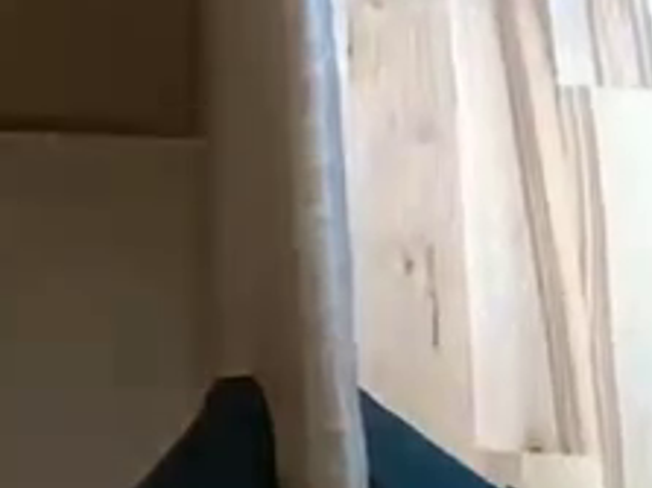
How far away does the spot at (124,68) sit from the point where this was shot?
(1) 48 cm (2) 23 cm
2
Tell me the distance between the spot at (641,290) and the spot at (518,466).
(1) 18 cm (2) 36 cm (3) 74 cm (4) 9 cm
4
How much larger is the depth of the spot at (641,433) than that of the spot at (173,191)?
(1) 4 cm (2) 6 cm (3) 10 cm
3
